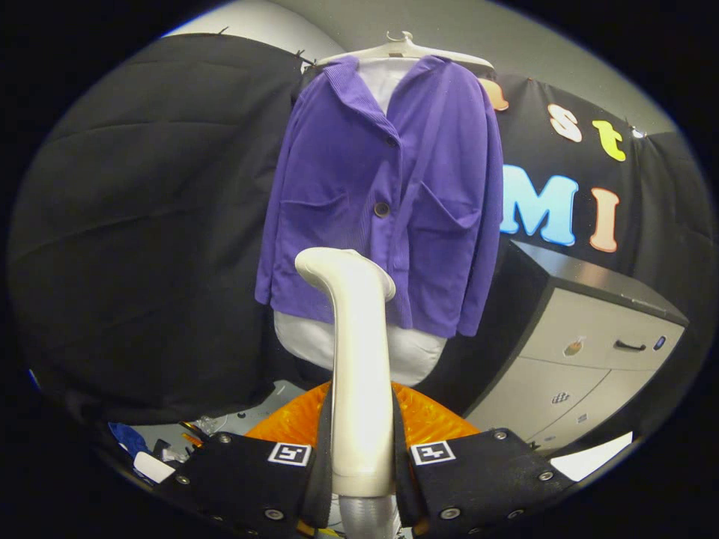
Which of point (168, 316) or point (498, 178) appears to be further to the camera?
point (168, 316)

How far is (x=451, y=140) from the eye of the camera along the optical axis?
292mm

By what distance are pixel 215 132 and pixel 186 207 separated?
1.099 ft

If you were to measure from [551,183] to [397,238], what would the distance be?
0.84 metres

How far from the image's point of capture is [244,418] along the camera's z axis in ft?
3.00

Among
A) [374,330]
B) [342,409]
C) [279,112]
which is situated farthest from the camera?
[279,112]

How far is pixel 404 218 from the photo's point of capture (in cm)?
31.7

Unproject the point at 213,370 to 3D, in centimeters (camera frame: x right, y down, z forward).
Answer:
(-64.0, 50.0, 84.9)

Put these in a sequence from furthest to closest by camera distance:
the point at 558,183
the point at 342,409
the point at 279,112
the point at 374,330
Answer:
the point at 279,112
the point at 558,183
the point at 374,330
the point at 342,409

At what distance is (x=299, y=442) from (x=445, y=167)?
36.5 centimetres

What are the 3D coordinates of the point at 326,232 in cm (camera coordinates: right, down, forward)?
(-5.3, -6.8, 38.5)

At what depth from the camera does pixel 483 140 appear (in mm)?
275

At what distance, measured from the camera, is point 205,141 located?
625mm

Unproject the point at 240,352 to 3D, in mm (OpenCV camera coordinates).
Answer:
(-526, 417, 936)

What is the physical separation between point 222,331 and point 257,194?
644 mm

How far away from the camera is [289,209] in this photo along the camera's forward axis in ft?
1.28

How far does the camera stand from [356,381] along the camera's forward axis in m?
0.11

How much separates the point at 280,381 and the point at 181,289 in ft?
2.73

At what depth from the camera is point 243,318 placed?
0.92 m

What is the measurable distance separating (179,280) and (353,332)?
85.4 cm

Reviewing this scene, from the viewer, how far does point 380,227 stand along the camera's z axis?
1.063ft

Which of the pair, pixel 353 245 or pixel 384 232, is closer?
pixel 384 232

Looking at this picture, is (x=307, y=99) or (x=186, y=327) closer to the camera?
(x=307, y=99)
